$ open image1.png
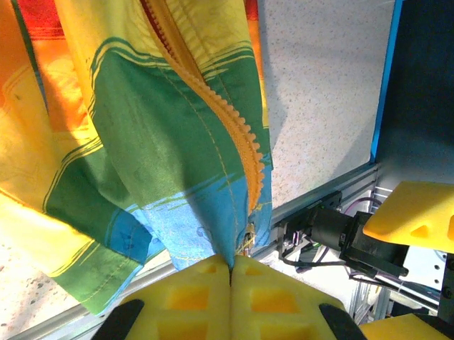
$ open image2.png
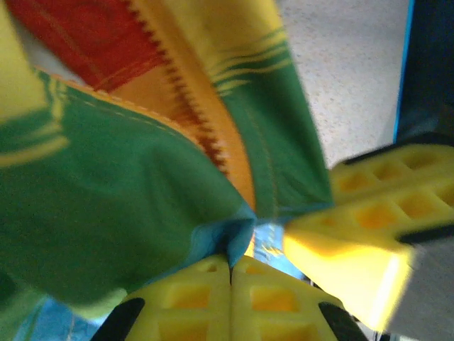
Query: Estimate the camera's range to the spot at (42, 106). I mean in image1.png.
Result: approximately 17.8 cm
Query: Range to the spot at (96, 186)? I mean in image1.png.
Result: approximately 20.5 cm
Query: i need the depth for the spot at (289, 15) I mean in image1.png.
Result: approximately 33.5 cm
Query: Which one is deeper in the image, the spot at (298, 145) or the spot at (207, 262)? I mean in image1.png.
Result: the spot at (298, 145)
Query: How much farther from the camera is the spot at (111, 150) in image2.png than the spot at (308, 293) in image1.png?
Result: 2.0 cm
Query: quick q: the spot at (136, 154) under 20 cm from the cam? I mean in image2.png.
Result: yes
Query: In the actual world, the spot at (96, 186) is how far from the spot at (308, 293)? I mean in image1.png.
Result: approximately 18.1 cm
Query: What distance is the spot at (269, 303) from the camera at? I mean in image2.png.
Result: approximately 7.3 cm
